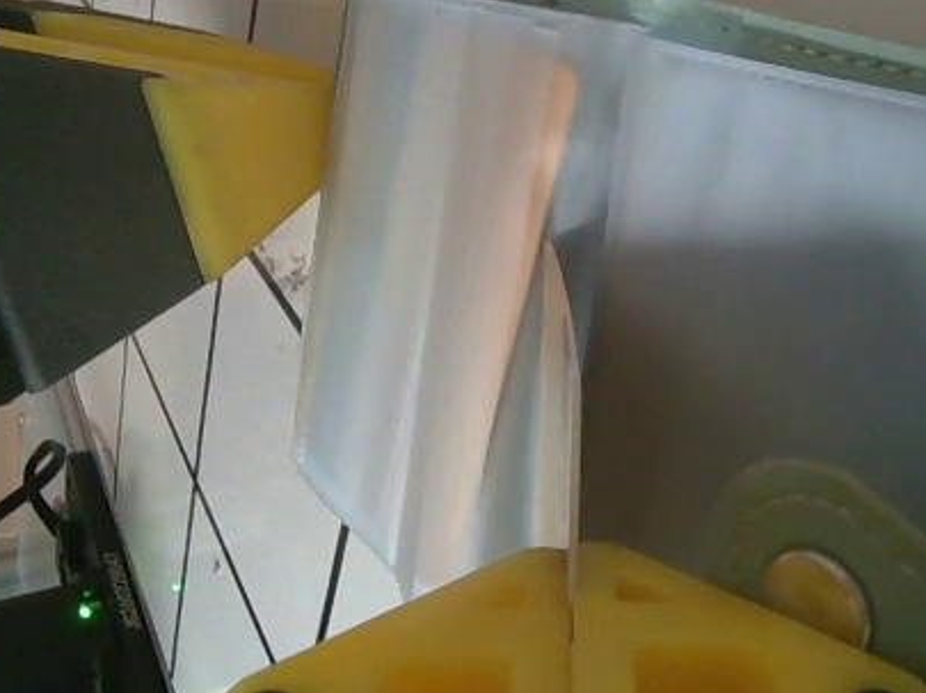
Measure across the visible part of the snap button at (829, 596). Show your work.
Real size ~ 1.1 cm
Edges: (768, 566), (870, 617)
Size in the image = sqrt((870 - 768)**2 + (617 - 566)**2) = 114 px
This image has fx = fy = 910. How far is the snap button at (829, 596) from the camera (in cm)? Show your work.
Depth = focal length * real size / size in the image = 910 * 1.1 / 114 = 8.8 cm
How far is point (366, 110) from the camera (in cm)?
15.4
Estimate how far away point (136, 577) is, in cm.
38.9
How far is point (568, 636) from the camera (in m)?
0.071
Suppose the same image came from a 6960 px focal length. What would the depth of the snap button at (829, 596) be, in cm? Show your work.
Depth = focal length * real size / size in the image = 6960 * 1.1 / 114 = 67.2 cm
